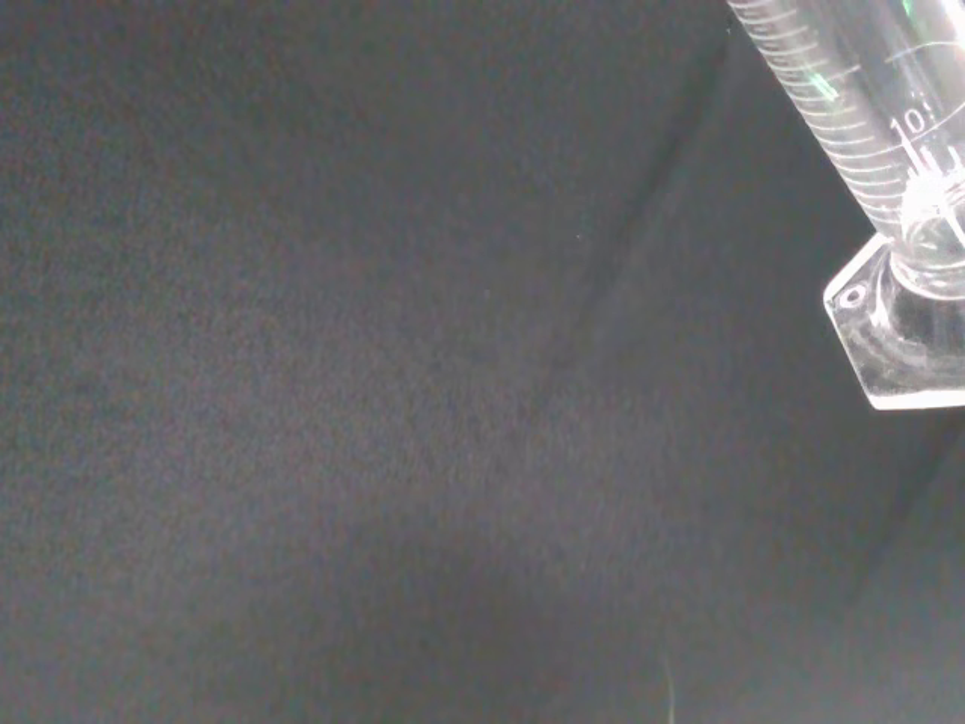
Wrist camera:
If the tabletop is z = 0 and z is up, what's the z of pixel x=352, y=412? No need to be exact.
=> 0 mm
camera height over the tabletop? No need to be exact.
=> 284 mm
